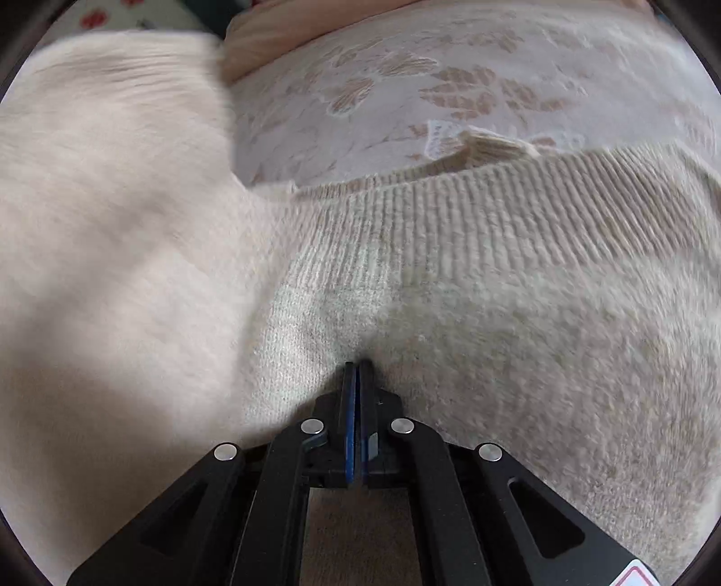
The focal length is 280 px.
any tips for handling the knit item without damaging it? Grip it gently and move slowly so the knit doesn't stretch or snag.
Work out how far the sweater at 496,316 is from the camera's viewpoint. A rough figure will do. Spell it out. ten centimetres
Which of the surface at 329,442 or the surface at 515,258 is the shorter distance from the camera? the surface at 329,442
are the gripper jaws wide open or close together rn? The jaws are close together, with their tips nearly touching at the fabric.
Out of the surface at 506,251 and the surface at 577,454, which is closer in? the surface at 577,454
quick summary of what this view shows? A black gripper is up against a beige knit garment with a ribbed edge, with pale leaf-patterned fabric behind it.
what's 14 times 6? 14 times 6 is 84.
